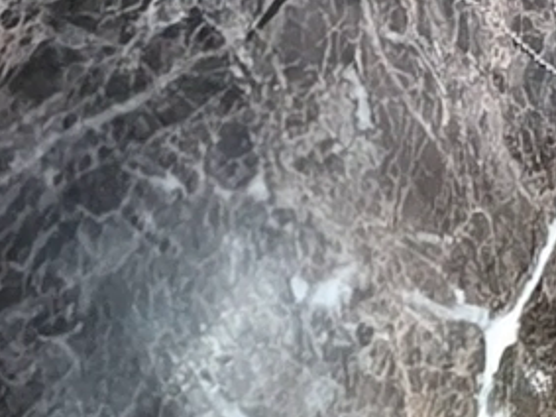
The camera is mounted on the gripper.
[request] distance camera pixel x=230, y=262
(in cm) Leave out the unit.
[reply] 14.2
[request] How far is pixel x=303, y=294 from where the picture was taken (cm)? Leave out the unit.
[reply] 15.2
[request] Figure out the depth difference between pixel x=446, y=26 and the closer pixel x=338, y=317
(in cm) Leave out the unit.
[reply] 2.8
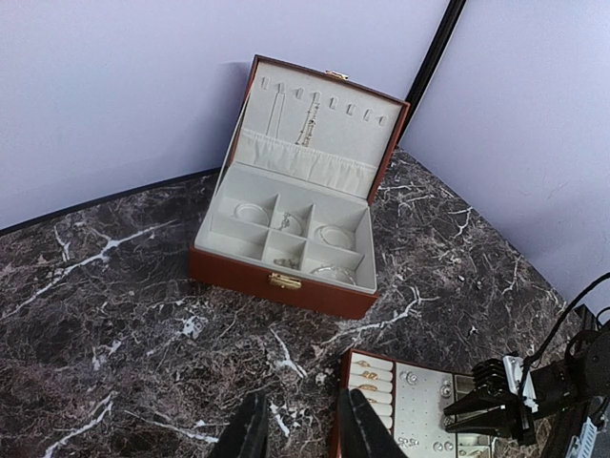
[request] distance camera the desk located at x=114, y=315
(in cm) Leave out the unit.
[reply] 32.8
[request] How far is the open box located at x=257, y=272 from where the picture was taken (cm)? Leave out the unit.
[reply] 37.1
